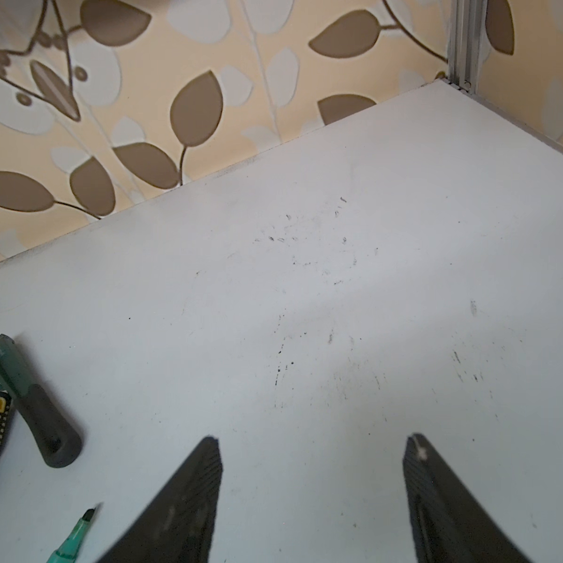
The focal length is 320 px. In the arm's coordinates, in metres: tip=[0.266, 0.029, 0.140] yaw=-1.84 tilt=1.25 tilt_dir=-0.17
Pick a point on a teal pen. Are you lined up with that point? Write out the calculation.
Teal pen: at (71, 546)
Spot straight below the gripper: (370, 523)
Offset right in the image ≈ -0.205 m
Offset up in the image ≈ -0.004 m
Image right, in the arm's axes = (cos(yaw), sin(yaw)) = (cos(-1.84), sin(-1.84)) = (-0.266, -0.964)
Image up, in the arm's axes = (-sin(yaw), cos(yaw)) = (0.964, -0.266)
Move = offset right · image right + offset up · image up = -0.205 · (-0.266, -0.964) + (-0.004) · (0.964, -0.266) = (0.051, 0.199) m
Goal = tip + move = (0.266, 0.029) + (0.051, 0.199) = (0.317, 0.228) m
Length of the move = √(0.051² + 0.199²) = 0.205 m
Lined up (within 0.02 m)? 0.205 ≥ 0.02, so no
